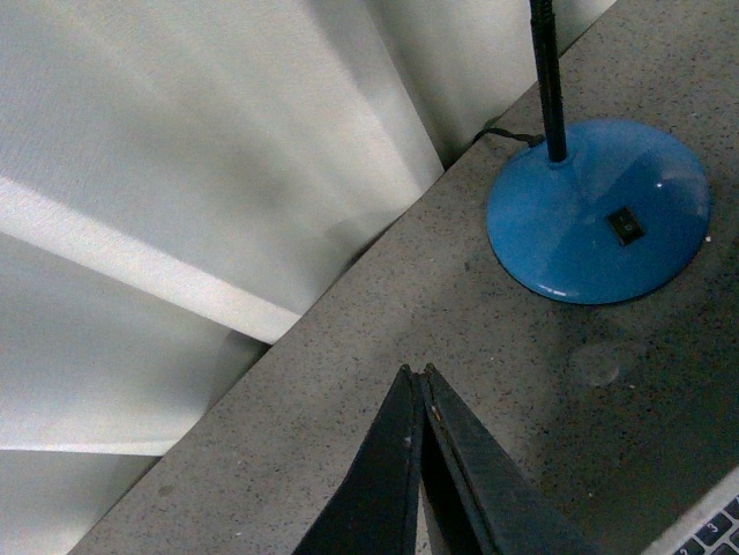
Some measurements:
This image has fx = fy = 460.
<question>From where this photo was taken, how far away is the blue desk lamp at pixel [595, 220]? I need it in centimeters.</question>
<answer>29.6 centimeters, roughly.</answer>
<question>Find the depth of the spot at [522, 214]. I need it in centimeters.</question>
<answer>It's roughly 32.2 centimeters from the lens.</answer>
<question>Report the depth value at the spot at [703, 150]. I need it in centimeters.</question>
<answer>Roughly 30.4 centimeters.</answer>
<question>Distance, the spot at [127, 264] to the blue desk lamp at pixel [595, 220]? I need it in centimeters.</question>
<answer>It comes to 28.5 centimeters.</answer>
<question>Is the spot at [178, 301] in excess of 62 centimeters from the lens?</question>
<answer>No</answer>
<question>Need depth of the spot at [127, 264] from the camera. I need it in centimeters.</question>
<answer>Maybe 25.6 centimeters.</answer>
